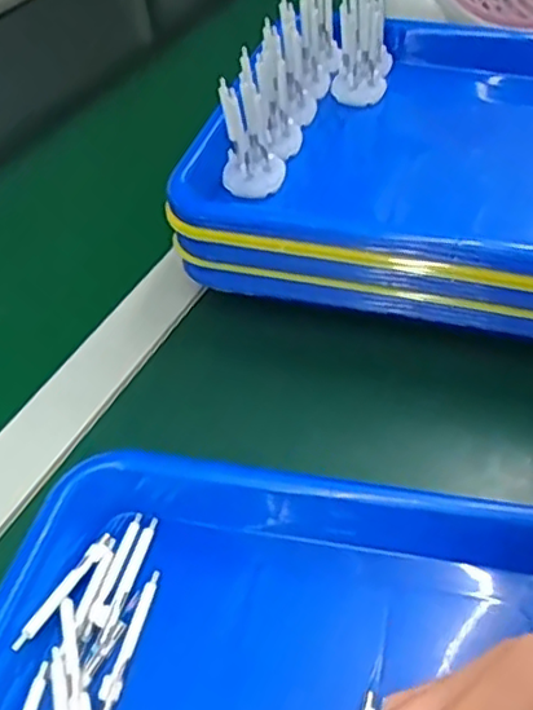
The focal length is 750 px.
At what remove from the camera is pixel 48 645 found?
31.9 cm

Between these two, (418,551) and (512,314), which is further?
(512,314)

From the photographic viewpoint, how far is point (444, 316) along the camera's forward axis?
1.301ft

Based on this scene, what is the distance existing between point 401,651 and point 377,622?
15 mm

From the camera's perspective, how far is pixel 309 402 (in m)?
0.46

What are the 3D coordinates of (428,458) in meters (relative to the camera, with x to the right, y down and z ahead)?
(0.105, 0.066, 0.477)

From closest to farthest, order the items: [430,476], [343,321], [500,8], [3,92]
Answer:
1. [343,321]
2. [430,476]
3. [500,8]
4. [3,92]

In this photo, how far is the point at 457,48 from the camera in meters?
0.50

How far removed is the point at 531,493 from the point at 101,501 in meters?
0.29

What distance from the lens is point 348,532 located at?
337 millimetres

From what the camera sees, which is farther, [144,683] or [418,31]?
[418,31]

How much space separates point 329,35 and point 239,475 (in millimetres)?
316

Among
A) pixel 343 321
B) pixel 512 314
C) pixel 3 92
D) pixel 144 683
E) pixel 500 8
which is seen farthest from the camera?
pixel 3 92

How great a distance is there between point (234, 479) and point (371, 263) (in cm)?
13.1

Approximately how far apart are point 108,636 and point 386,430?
213 millimetres

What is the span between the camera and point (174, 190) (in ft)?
1.34

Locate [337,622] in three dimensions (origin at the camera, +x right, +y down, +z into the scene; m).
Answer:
(0.031, 0.115, 0.328)

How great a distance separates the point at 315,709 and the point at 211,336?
0.700 feet

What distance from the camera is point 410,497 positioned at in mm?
328

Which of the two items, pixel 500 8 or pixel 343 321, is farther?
pixel 500 8

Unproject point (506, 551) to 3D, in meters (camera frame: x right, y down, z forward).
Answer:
(0.105, 0.086, 0.322)

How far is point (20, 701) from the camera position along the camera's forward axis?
0.31 metres

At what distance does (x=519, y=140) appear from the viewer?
0.53 m
